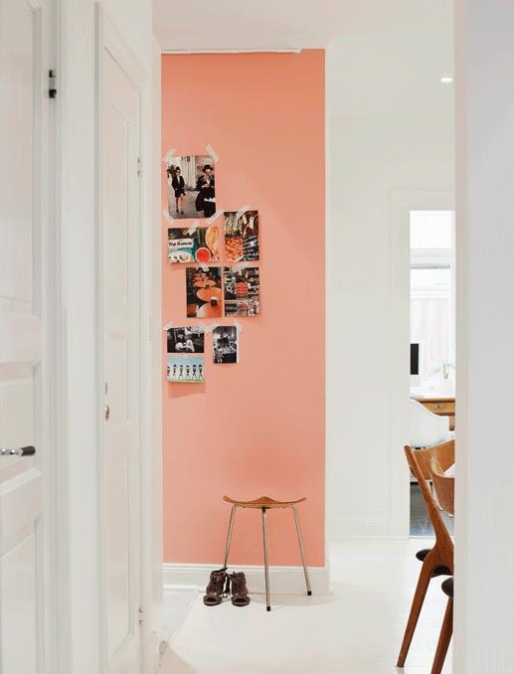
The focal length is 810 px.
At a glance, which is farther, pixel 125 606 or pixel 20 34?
pixel 125 606

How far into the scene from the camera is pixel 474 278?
184 cm

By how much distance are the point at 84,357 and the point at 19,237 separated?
1.63ft

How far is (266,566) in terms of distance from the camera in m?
3.79

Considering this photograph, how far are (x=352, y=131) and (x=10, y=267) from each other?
391cm

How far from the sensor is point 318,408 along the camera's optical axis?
13.5ft

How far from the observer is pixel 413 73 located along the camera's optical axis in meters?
4.52

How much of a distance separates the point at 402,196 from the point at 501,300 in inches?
140

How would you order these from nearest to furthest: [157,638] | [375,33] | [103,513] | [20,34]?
[20,34]
[103,513]
[157,638]
[375,33]

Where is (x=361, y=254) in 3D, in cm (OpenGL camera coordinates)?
(68, 53, -526)

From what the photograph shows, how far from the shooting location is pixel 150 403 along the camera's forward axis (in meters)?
3.07

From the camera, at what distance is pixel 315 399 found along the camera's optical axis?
13.5ft

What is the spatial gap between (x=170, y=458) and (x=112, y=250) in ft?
6.07

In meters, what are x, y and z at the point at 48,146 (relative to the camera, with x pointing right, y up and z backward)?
(-0.52, 0.47, -2.00)

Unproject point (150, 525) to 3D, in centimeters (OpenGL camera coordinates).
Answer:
(-40, -71, -306)

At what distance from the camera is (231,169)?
416 centimetres

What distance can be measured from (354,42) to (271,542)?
8.40ft

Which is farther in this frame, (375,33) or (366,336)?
(366,336)

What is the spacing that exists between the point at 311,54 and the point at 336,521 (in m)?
2.88

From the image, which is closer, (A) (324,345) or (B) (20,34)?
(B) (20,34)

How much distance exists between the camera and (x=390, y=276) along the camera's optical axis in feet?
17.3

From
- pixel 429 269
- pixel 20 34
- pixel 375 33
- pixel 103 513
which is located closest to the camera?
pixel 20 34

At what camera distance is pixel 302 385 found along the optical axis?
4.12 m
